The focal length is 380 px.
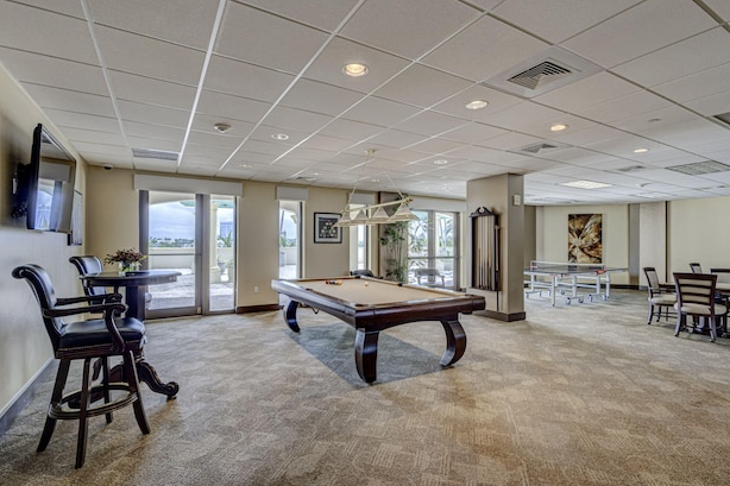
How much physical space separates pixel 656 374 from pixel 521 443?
2304 mm

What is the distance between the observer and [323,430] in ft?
8.75

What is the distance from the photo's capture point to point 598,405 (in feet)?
10.0

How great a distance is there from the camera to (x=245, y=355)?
4434 mm

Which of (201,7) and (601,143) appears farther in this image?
(601,143)

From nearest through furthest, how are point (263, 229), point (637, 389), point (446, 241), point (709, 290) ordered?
point (637, 389) < point (709, 290) < point (263, 229) < point (446, 241)

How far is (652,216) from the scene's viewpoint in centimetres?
1058

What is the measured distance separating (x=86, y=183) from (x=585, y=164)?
304 inches

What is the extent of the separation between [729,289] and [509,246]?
9.72 feet

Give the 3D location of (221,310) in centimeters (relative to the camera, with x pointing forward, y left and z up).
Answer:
(700, 263, -125)

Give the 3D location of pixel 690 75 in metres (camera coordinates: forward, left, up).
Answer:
(2.71, -2.35, 1.21)

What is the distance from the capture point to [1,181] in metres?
2.72

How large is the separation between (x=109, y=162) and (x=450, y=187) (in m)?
6.13

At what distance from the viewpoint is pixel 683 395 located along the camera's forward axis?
3272mm

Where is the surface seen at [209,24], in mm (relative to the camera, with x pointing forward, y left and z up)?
(2124, 866, 1223)

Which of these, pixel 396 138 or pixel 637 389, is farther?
pixel 396 138

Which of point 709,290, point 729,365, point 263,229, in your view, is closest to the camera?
point 729,365

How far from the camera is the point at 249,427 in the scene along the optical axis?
272cm

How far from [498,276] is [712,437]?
4.02 meters

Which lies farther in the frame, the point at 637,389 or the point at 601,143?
the point at 601,143

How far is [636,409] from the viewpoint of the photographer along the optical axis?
2.99m

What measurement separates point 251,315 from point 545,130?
18.1ft

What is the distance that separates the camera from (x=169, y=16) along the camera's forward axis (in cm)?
204
